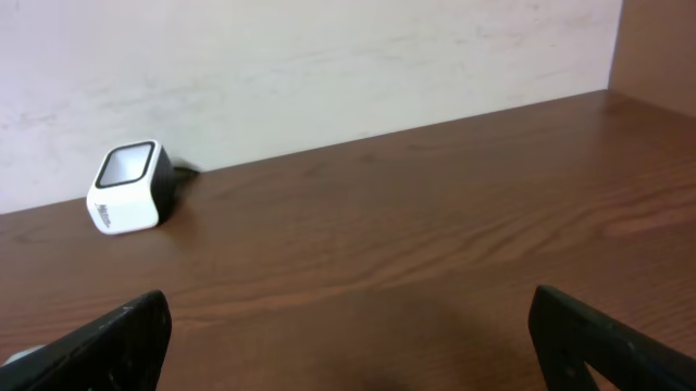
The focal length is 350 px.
Prompt: In the actual world, the surface at (614, 270) is how far from the surface at (77, 191)? No need to be exact.
Response: 75 centimeters.

Prompt: Can you tell how far the surface at (642, 214) is from the camera? No need to be exact.
Response: 34 centimeters.

Prompt: Answer this for the image: the surface at (333, 191) closer to the camera than the surface at (486, 322)?
Response: Nope.

Prompt: So how far away from us is the surface at (520, 143) in this picture? No need to be exact.
Response: 50 centimeters.

